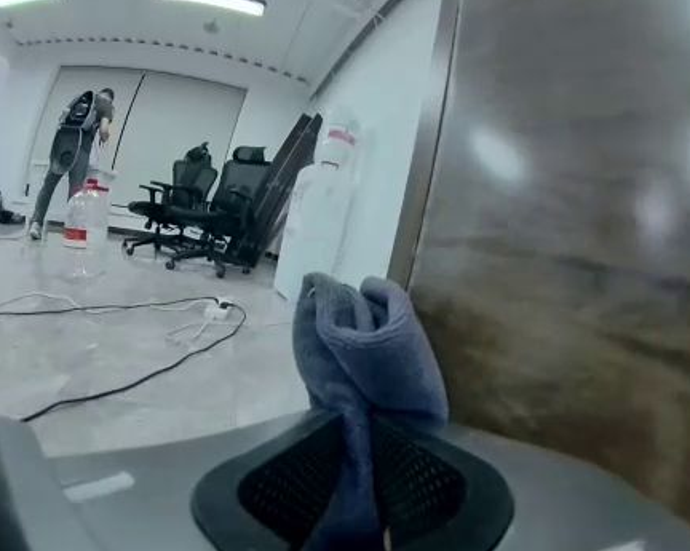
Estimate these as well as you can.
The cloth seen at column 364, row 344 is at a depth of 0.091 meters.
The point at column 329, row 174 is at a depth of 1.351 meters.
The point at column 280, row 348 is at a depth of 0.773 meters.
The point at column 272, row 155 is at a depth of 3.071 meters.
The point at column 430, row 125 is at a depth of 0.114 meters.
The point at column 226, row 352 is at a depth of 0.662 meters.
